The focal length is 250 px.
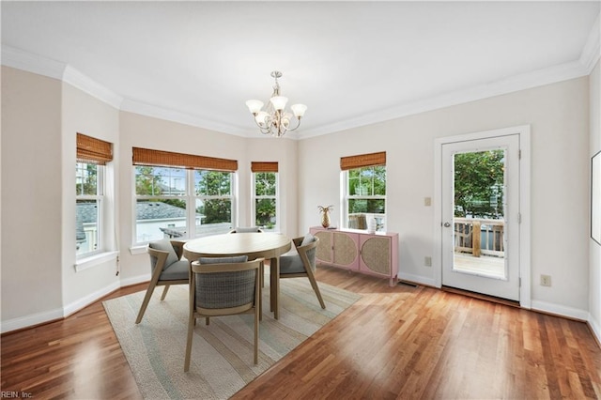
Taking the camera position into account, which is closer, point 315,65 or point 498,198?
point 315,65

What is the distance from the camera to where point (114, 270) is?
3.28 meters

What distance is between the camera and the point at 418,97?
10.7 ft

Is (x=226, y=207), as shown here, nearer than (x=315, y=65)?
No

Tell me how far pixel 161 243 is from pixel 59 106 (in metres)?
1.70

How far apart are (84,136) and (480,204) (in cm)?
470

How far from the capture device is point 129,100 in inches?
131

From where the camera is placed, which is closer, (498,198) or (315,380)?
(315,380)

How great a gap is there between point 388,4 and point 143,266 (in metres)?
4.12

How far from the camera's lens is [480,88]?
294 cm

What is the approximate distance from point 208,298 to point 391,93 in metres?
3.04

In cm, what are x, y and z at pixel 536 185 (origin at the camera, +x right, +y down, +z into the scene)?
(252, -16, 267)

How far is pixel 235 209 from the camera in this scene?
4648 millimetres

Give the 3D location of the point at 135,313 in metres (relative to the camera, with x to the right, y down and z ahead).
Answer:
(-1.74, 1.20, 2.64)

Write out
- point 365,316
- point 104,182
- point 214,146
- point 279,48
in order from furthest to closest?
1. point 214,146
2. point 104,182
3. point 365,316
4. point 279,48

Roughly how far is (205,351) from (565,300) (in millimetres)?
3495

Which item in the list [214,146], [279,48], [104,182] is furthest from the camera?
[214,146]

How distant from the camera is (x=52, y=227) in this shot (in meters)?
2.49

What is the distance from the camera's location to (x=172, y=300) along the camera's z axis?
2951 millimetres

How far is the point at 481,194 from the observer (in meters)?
3.01

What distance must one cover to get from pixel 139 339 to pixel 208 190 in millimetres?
2599

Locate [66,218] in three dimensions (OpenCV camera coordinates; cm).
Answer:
(-244, 19, 261)

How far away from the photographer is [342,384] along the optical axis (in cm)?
167
